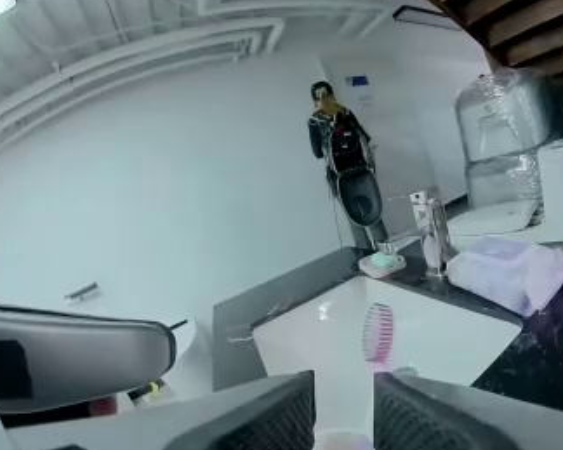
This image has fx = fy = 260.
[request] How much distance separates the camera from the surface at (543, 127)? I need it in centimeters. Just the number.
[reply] 83.4
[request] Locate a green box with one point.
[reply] green box not visible
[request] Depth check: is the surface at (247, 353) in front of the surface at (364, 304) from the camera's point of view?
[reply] yes
